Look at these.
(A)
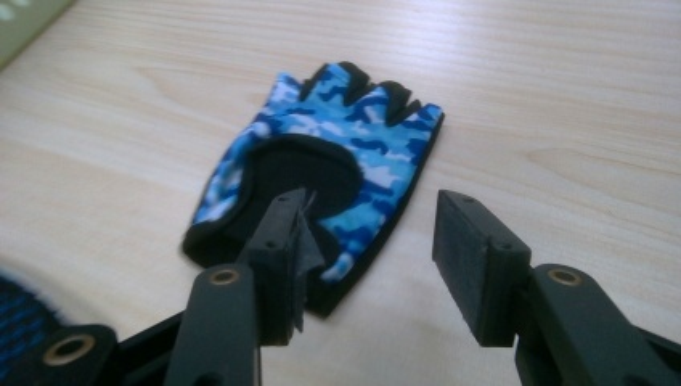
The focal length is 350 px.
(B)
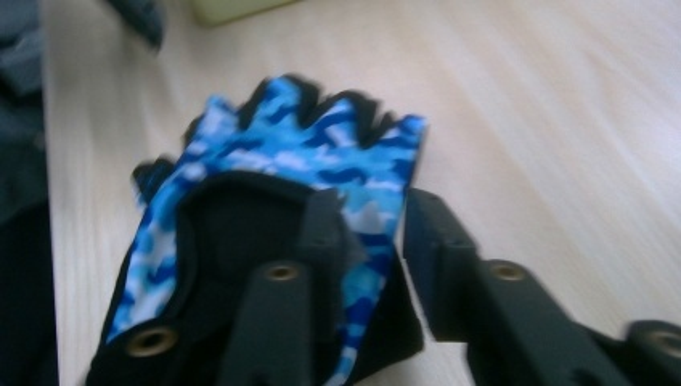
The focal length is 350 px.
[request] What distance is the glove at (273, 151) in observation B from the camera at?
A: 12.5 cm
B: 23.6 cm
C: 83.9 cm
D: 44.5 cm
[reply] A
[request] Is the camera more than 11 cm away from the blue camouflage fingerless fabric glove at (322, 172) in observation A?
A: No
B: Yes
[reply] B
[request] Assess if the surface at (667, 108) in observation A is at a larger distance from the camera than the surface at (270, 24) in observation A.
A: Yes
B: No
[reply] B
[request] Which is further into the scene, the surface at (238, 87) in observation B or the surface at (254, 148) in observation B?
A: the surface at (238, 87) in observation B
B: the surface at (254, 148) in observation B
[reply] A
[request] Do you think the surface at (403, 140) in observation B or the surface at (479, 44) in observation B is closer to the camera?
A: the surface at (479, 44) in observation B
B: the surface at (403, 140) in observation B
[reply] B
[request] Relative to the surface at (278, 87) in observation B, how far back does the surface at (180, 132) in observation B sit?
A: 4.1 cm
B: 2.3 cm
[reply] B
